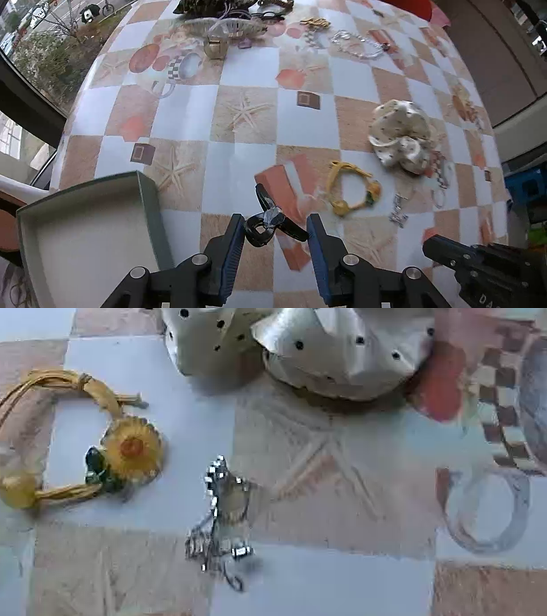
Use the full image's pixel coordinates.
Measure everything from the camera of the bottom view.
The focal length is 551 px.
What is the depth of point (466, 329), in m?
0.155
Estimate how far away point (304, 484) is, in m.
0.161
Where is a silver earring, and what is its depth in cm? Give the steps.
Location: (220, 523)
Edge pixels: (214, 573), (242, 477)
Span in the image = sqrt((242 - 214)^2 + (573 - 477)^2) = 100 px
Physical span ≈ 3.0 cm
Distance from the camera = focal length * physical span / span in the image = 551 * 3.0 / 100 = 16.5 cm
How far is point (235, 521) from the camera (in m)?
0.164
